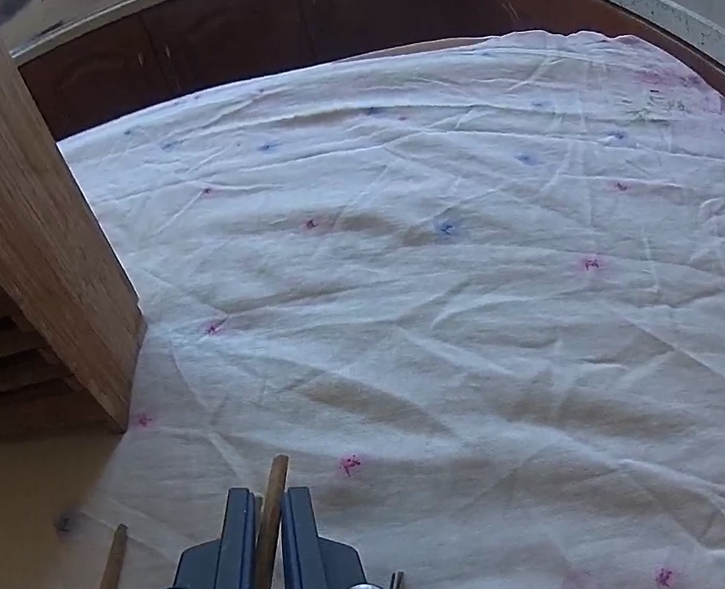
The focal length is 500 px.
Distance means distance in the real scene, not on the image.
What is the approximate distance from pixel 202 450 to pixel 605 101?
0.315 m

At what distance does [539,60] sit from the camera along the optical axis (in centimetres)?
33.8

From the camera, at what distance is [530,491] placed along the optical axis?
130 mm

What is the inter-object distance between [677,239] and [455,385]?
0.132m

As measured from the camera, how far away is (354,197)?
0.240 metres

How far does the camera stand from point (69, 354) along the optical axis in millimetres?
139

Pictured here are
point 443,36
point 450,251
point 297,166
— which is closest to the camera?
point 450,251

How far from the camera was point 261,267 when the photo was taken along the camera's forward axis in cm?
21.3

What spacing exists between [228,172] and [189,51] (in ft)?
3.136

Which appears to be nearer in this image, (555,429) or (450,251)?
(555,429)

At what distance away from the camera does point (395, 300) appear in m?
0.189

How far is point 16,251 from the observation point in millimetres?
120

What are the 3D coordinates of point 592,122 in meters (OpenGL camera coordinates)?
(0.143, 0.107, -0.271)

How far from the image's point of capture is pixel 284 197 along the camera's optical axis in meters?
0.249

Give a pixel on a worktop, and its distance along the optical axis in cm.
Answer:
(494, 320), 17.6 cm

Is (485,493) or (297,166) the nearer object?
(485,493)

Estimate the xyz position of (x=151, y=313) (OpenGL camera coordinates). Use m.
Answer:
(-0.091, -0.007, -0.205)

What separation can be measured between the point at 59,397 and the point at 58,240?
0.054 meters
